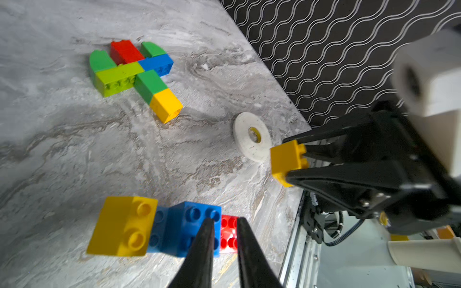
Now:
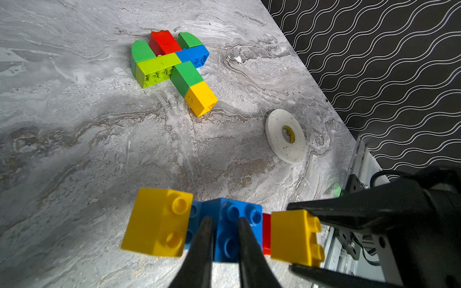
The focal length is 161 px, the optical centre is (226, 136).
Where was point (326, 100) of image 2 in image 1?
[290, 102]
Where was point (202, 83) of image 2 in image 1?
[166, 91]
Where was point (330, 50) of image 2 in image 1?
[290, 57]
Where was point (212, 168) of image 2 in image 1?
[179, 172]
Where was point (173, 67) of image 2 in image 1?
[136, 75]
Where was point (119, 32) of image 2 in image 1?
[76, 41]
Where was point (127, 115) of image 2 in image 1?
[87, 124]
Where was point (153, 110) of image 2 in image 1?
[116, 118]
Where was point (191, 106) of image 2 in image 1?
[157, 113]
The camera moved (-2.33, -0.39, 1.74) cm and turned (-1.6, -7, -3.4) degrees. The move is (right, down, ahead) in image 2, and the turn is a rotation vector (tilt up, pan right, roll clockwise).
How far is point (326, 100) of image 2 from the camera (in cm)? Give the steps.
Same point in image 1: (290, 102)
Lens distortion: small
With the camera's turn undone = (290, 102) rotated by (1.6, 7, 3.4) degrees = (317, 100)
Parallax in x = 317 − 326 = -9 px, too small to triangulate
Estimated depth ≈ 55.4 cm
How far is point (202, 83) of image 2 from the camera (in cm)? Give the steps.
Same point in image 1: (166, 91)
Lens distortion: small
With the camera's turn undone = (166, 91) rotated by (1.6, 7, 3.4) degrees = (190, 85)
Parallax in x = 190 − 202 = -12 px
Pixels from centre = 190 − 226 = -36 px
Depth = (focal length × move right − pixels from centre × move ahead) ÷ parallax = (161 × (-2.33) − (-36) × 1.74) ÷ (-12) = (-375.13 − (-62.64)) ÷ (-12) = -312.49 ÷ (-12) = 26.0 cm
